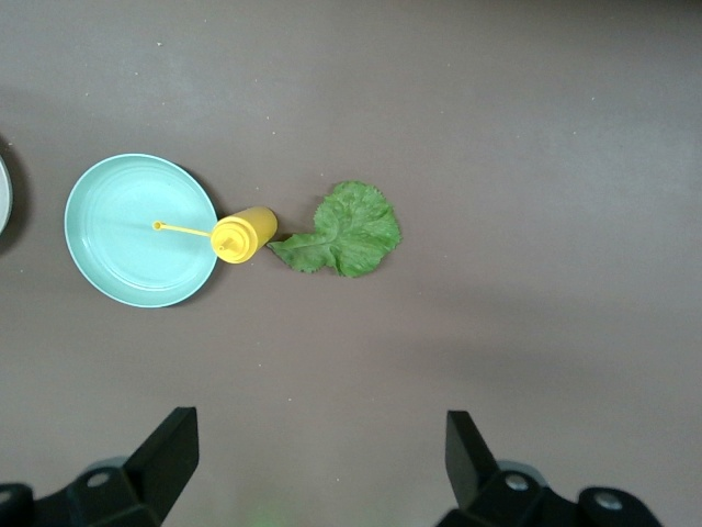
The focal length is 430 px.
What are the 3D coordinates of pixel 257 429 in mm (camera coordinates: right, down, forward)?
(-142, 243, 624)

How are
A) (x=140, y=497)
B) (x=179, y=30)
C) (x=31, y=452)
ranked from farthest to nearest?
(x=31, y=452)
(x=179, y=30)
(x=140, y=497)

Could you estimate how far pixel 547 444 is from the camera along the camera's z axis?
0.62 metres

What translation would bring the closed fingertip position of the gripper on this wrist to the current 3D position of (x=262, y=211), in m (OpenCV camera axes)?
(-0.100, -0.126, 0.354)

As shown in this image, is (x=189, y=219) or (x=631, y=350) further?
(x=631, y=350)

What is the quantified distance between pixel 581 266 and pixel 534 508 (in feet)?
1.79

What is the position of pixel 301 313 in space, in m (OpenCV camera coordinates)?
(-0.072, 0.066, 0.587)

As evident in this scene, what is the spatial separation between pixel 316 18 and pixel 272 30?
0.06 metres

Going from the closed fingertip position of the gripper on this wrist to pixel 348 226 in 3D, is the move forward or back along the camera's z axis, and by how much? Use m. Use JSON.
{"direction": "forward", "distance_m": 0.385}

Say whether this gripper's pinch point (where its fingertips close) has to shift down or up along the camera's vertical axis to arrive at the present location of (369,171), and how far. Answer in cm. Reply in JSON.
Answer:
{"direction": "up", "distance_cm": 18.0}

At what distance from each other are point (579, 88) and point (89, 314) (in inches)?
28.15

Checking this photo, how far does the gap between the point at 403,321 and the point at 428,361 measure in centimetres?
7.1

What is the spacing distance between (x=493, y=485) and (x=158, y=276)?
55.5 centimetres

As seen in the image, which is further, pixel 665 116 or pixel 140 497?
pixel 665 116

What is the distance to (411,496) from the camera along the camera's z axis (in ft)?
2.12

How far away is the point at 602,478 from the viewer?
0.64 m

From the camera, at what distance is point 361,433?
624 mm

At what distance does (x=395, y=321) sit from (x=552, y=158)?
0.29 meters

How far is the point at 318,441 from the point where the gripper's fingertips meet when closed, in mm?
508

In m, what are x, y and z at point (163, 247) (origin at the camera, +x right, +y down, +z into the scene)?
(-0.252, -0.024, 0.564)

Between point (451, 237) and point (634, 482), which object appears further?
point (634, 482)

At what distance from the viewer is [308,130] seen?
0.54 metres

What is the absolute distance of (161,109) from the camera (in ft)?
1.75

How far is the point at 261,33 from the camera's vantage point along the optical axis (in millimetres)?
513

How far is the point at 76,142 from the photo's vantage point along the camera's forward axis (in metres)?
0.54

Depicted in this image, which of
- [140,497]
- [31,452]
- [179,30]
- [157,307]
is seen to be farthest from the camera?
[31,452]

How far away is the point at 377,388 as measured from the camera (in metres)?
0.61
